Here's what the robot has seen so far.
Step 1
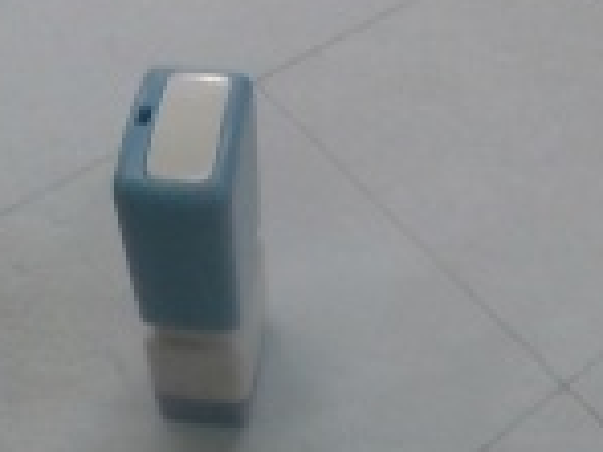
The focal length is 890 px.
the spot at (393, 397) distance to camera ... 6.0 inches
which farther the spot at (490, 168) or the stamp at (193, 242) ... the spot at (490, 168)
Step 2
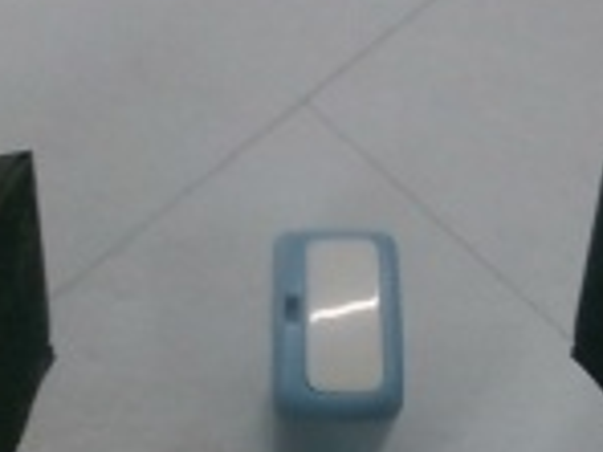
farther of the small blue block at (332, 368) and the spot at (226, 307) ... the spot at (226, 307)
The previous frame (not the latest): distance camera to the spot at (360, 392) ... 6.0 inches
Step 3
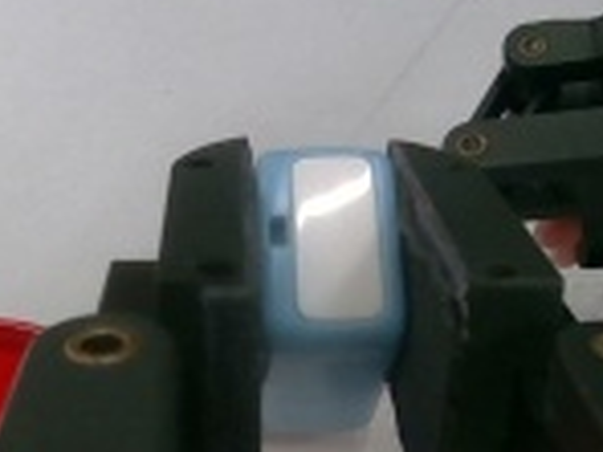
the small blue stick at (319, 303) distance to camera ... 4.1 inches
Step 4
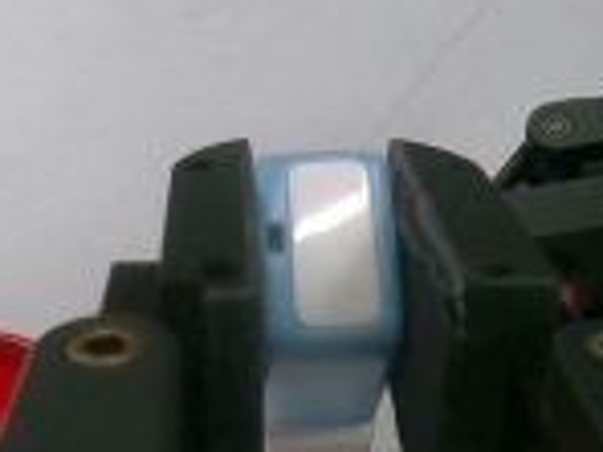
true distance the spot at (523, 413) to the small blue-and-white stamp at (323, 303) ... 1.0 inches
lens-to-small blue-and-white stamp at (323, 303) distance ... 4.0 inches
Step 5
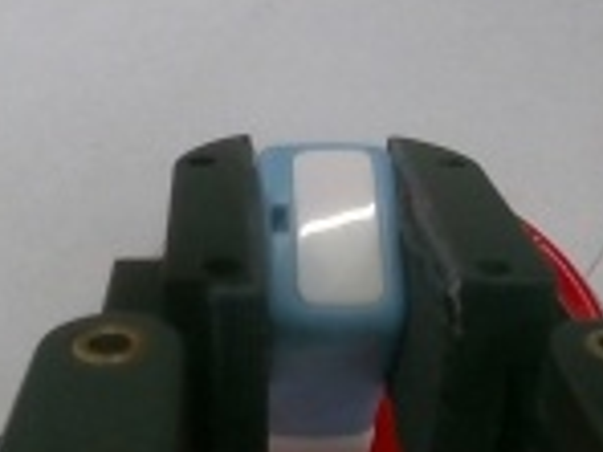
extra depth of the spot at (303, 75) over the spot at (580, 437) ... 4.6 inches
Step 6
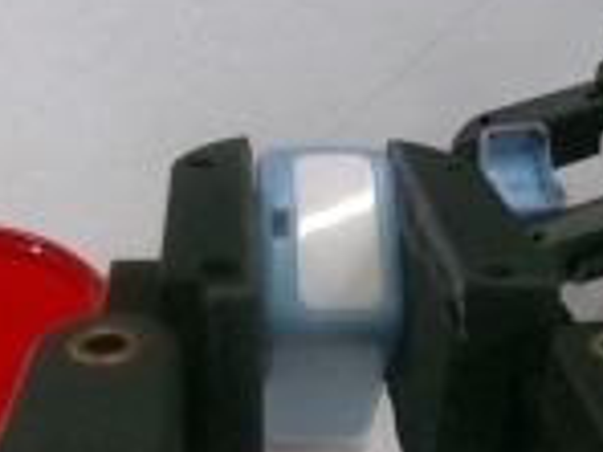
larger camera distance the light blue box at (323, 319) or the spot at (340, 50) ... the spot at (340, 50)
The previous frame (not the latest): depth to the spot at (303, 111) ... 7.0 inches
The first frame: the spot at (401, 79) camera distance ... 7.8 inches
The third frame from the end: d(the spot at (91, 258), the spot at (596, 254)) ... 5.7 inches
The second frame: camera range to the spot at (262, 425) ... 5.9 inches
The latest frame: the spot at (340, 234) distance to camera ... 3.9 inches
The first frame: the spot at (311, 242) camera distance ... 6.7 inches
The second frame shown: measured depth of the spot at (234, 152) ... 6.9 inches
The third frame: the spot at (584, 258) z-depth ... 6.5 inches
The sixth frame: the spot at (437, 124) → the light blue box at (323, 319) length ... 10.1 inches
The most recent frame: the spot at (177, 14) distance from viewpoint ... 14.0 inches
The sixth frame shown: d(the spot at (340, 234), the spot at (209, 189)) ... 0.6 inches
